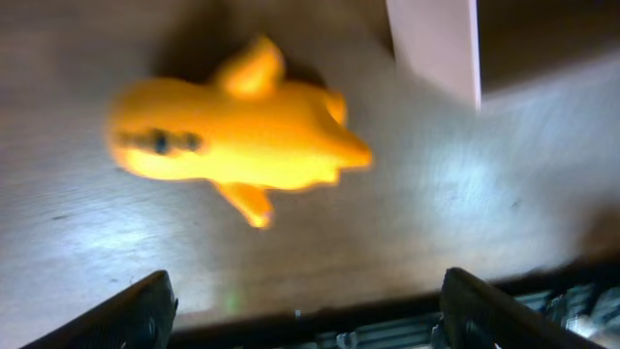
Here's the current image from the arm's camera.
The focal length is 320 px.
Question: How much up-down offset separates the gripped orange toy located at 246,131 from the TCP's approach line in the tool frame?
Answer: up by 2 cm

Question: Tell me the sideways offset of the gripped orange toy located at 246,131 relative to the end effector.
Answer: left by 3 cm

Question: Does the TCP fall short of the gripped orange toy located at 246,131 after 20 cm along its heading? Answer yes or no.
Answer: no

